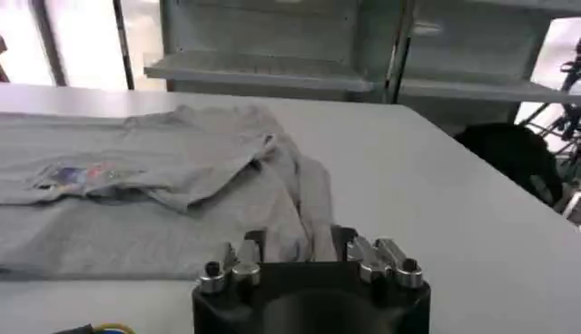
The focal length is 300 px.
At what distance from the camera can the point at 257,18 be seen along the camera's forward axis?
1.42 m

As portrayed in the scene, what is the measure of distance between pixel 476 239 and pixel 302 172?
0.659 feet

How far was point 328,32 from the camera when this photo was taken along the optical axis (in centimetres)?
147.1

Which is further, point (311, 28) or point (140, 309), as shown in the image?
point (311, 28)

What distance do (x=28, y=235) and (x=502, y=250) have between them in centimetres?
42.8

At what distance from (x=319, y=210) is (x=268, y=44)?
4.442ft

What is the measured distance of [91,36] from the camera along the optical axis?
1.62m

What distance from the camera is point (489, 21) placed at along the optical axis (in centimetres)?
151.2

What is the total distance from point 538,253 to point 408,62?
1.49m

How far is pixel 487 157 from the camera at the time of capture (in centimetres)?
133.4

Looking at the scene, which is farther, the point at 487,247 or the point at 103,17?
the point at 103,17

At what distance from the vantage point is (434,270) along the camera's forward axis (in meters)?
0.26

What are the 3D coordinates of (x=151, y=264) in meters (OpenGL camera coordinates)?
(-0.114, -0.073, -0.237)

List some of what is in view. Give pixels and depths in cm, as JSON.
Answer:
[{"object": "light grey shirt", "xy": [162, 182], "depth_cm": 30.6}]

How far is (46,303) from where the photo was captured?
20.5 centimetres

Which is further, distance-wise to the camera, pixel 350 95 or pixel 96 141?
pixel 350 95

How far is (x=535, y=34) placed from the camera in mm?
1554

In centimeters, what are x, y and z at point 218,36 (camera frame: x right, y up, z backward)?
(-36.6, 65.7, -144.7)
